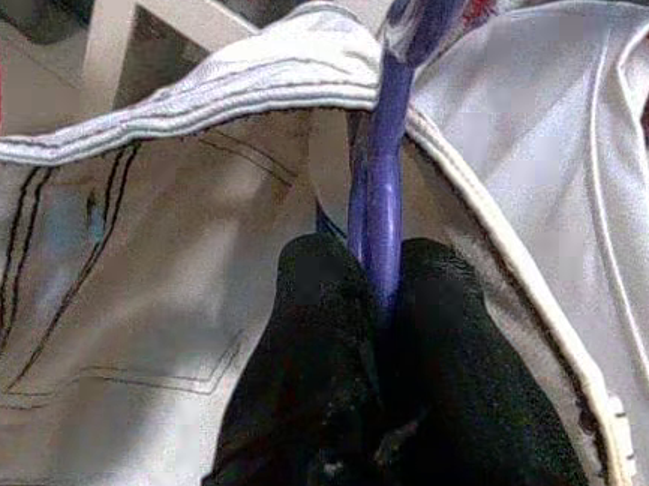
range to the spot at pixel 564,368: 87 mm.
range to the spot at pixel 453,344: 69 mm.
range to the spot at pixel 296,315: 70 mm.
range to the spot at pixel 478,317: 73 mm.
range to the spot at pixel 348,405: 60 mm.
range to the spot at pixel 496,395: 63 mm.
